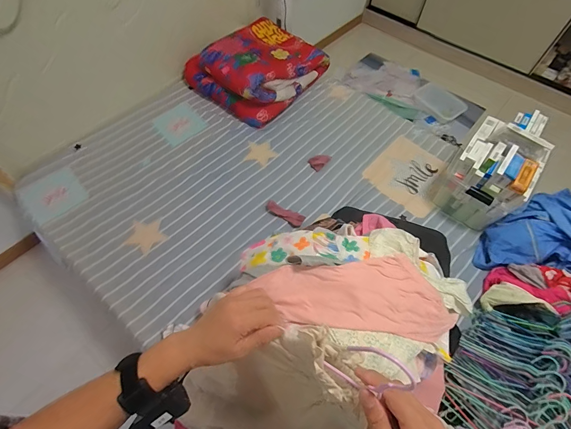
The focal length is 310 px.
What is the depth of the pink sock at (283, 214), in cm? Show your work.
Endpoints: (266, 204), (302, 223)
Actual span ≈ 16.5 cm
Span in pixels = √((302 - 266)² + (223 - 204)²) = 41 px
Distance = focal length × actual span / span in pixels = 310 × 16.5 / 41 = 124.8 cm
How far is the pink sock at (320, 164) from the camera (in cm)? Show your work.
Endpoints: (314, 170), (329, 155)
Actual span ≈ 9.3 cm
Span in pixels = √((329 - 314)² + (170 - 155)²) = 21 px
Distance = focal length × actual span / span in pixels = 310 × 9.3 / 21 = 137.3 cm
